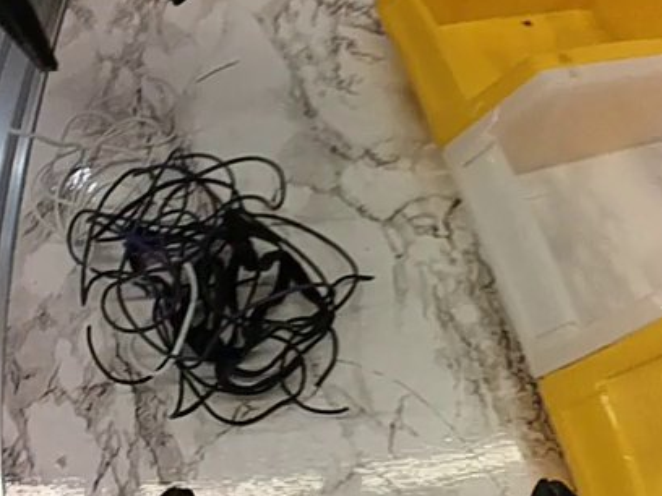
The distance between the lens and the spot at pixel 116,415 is 24.6 cm.
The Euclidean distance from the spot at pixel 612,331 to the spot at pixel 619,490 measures 6.6 cm.
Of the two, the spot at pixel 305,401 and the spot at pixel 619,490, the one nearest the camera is the spot at pixel 619,490.
